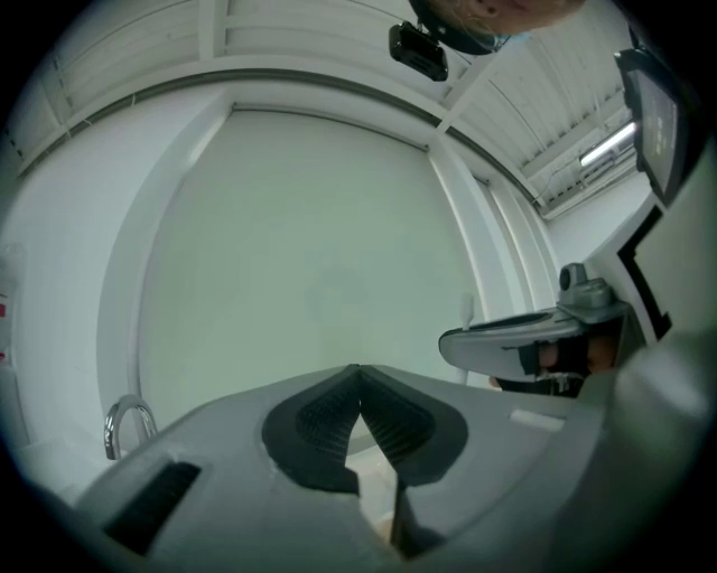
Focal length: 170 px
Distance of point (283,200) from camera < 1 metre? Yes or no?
yes
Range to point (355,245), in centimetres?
64.6 centimetres
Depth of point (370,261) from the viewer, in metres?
0.649 metres
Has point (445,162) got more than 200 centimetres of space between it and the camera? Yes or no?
no
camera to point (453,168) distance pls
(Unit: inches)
40.9 inches
